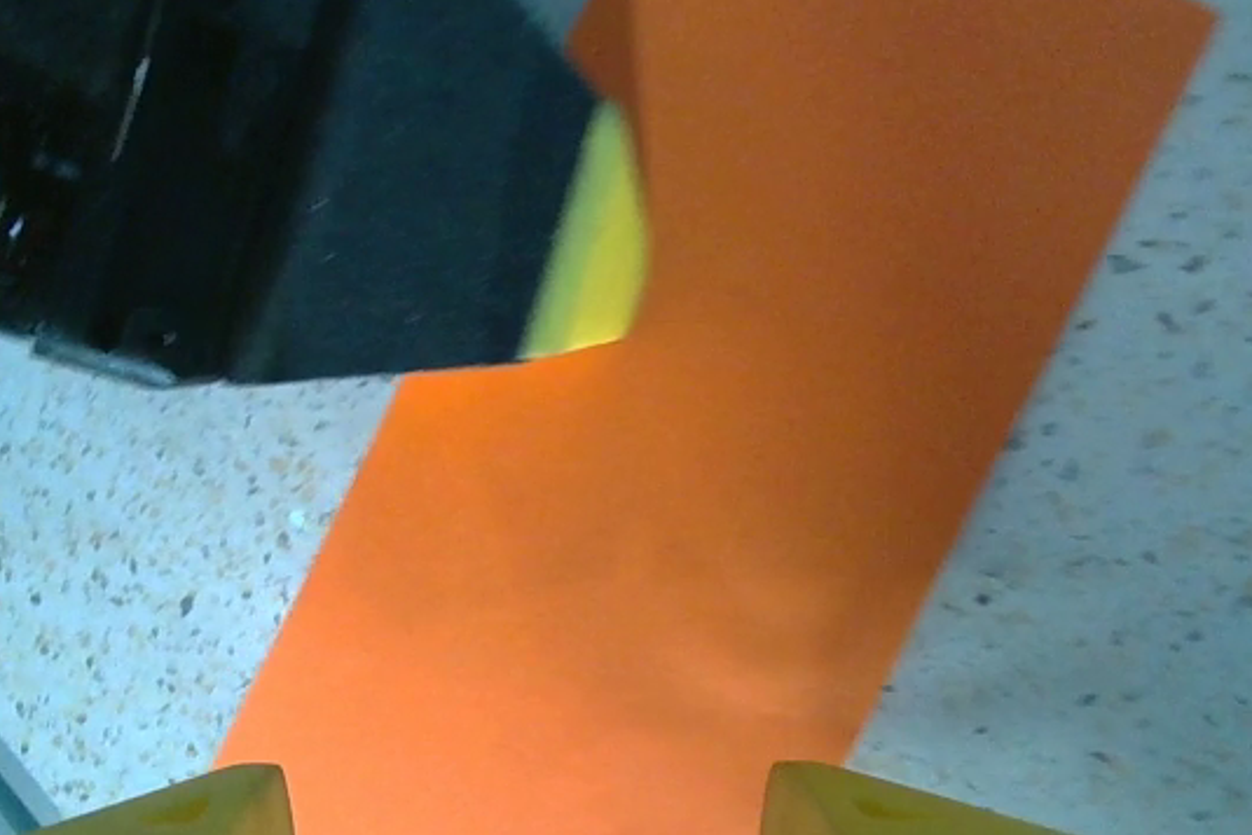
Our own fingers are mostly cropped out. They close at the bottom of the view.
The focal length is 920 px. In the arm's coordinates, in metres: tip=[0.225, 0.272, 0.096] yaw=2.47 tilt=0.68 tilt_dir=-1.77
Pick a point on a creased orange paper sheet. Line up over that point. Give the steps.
Creased orange paper sheet: pixel (618, 576)
Where the gripper would land: (679, 709)
Error right in the picture ≈ -0.011 m
Error up in the picture ≈ 0.025 m
Picture right, in the arm's axes = (cos(yaw), sin(yaw)) = (cos(2.47), sin(2.47)) = (-0.783, 0.622)
Picture up, in the arm's axes = (-sin(yaw), cos(yaw)) = (-0.622, -0.783)
Move = error right × picture right + error up × picture up = -0.011 × (-0.783, 0.622) + 0.025 × (-0.622, -0.783) = (-0.007, -0.026) m
Goal = tip + move = (0.225, 0.272) + (-0.007, -0.026) = (0.218, 0.246) m
Length of the move = √((-0.007)² + (-0.026)²) = 0.027 m
Lined up to begin with (within 0.02 m)? 0.027 ≥ 0.02, so no
